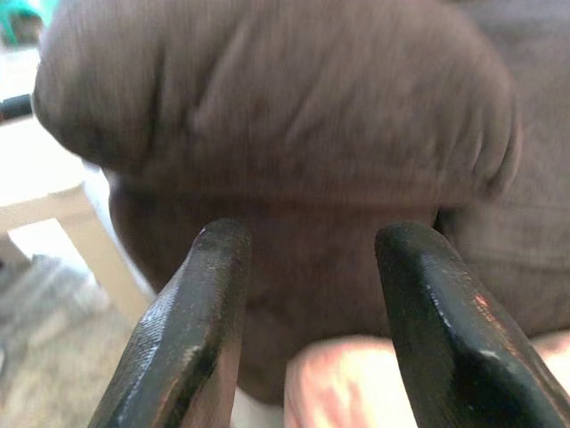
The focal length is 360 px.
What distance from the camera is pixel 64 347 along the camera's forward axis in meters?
0.681

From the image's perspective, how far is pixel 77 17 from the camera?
0.140 m

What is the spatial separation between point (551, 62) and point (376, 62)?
306mm

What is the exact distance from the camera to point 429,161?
16.8 centimetres

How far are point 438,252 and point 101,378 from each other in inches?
28.49

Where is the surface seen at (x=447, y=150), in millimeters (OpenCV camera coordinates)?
(75, -29, 169)

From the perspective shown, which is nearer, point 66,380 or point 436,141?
point 436,141

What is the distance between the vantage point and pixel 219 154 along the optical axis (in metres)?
0.153

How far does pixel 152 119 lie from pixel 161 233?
93 millimetres

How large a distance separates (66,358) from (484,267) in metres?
0.732

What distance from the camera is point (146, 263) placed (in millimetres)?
248

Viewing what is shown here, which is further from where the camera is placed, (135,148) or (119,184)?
(119,184)

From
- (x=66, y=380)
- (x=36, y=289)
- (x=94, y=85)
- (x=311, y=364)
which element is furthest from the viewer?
(x=36, y=289)

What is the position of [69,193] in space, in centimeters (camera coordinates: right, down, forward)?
(-26.8, -2.1, 42.9)

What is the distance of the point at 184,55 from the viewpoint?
0.441ft

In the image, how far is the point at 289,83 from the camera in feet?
0.462

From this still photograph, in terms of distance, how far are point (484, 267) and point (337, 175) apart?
17.2cm

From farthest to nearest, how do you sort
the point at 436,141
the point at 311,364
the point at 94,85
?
the point at 311,364
the point at 436,141
the point at 94,85

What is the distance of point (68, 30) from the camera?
139 mm

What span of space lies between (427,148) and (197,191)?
11.1cm

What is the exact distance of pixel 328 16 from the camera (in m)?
0.141

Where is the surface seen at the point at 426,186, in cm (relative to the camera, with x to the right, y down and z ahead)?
(6.8, -1.2, 17.7)

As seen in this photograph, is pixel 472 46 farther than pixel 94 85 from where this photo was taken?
Yes
